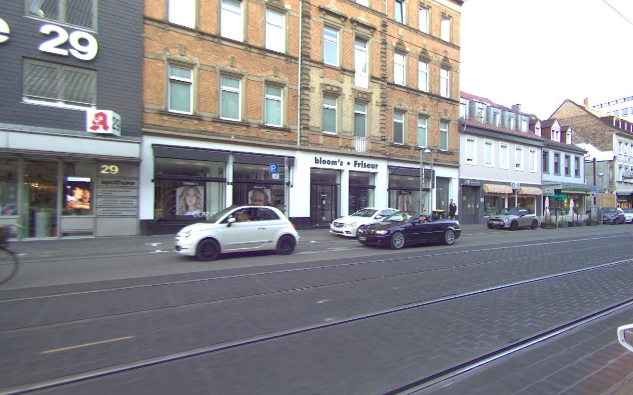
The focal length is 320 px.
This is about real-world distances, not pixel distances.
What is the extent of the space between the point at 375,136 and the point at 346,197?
428 centimetres

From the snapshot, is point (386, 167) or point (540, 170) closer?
point (386, 167)

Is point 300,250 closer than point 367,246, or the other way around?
point 300,250

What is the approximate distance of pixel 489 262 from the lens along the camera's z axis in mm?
7798

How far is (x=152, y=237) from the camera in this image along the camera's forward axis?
12923mm

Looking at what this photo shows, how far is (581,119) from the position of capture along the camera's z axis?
43.0 meters

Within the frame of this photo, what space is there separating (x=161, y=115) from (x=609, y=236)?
2009cm

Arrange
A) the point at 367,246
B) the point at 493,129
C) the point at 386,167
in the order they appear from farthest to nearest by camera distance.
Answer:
1. the point at 493,129
2. the point at 386,167
3. the point at 367,246

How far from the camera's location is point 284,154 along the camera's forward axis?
582 inches

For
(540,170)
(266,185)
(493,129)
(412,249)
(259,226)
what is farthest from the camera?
(540,170)

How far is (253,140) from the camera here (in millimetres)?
16143

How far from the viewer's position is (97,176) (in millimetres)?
12999

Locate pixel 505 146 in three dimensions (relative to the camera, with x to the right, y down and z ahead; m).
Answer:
(16.25, -4.43, 28.30)

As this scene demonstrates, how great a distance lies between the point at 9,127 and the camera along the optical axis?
10.5m

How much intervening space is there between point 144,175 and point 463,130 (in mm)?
22273

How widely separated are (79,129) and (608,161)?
53.4 m

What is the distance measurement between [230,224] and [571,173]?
39351 mm

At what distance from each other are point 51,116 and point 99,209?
3.71m

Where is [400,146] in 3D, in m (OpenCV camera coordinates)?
(5.41, -3.38, 21.63)

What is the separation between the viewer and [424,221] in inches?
464

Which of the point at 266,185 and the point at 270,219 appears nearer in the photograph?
the point at 270,219

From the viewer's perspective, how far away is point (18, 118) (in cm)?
1169

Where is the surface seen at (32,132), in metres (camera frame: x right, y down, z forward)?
(-9.46, -2.16, 10.71)
